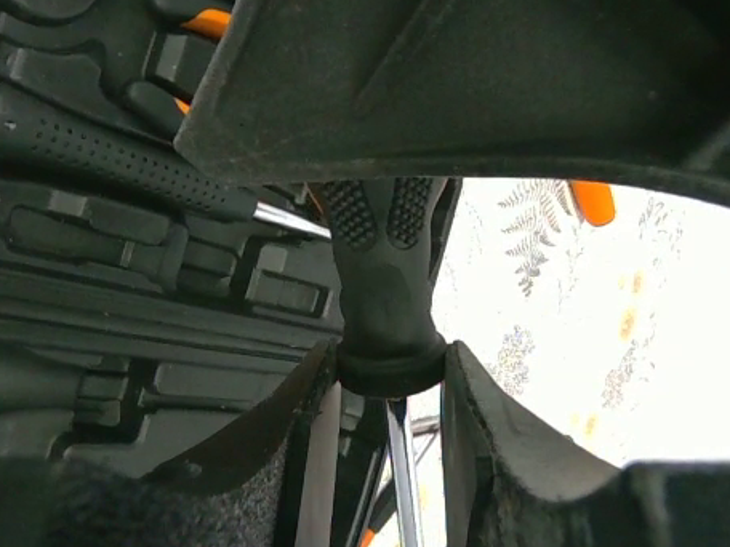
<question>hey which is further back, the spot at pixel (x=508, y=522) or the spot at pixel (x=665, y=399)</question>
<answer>spot at pixel (x=665, y=399)</answer>
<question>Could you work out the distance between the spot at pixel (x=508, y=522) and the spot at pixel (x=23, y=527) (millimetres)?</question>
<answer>36</answer>
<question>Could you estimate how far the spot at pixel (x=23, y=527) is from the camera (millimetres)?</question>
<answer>32</answer>
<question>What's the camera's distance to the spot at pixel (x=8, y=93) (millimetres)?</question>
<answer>200</answer>
